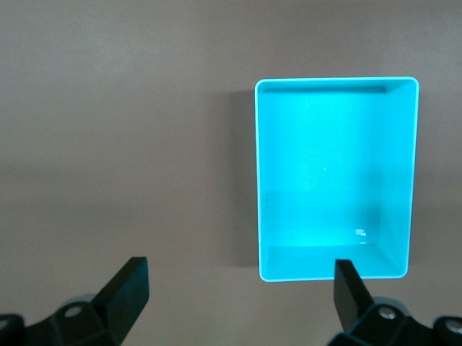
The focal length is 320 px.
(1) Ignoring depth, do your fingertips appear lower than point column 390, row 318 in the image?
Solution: No.
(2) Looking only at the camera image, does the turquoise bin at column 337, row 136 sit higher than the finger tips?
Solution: Yes.
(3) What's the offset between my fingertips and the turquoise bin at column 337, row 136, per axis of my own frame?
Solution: 14.1 cm to the right, then 3.7 cm up, then 39.7 cm forward.
